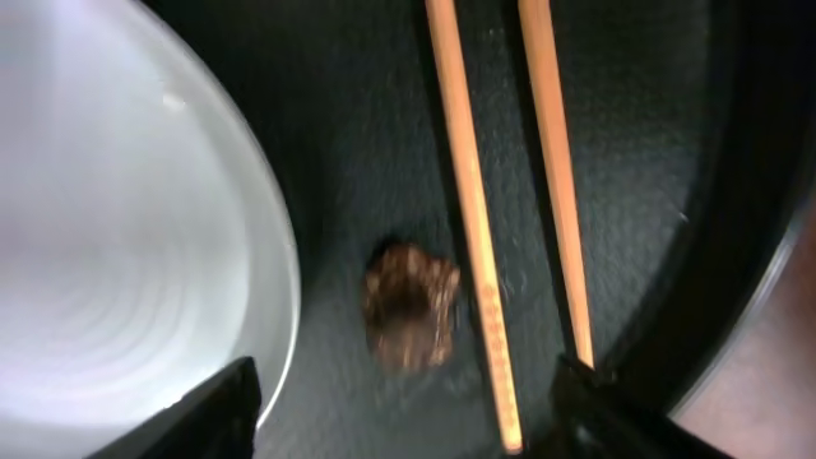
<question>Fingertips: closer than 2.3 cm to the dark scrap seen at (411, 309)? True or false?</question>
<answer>false</answer>
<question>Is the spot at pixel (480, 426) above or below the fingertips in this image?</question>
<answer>below</answer>
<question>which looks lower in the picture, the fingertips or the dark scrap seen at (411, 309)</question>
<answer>the fingertips</answer>
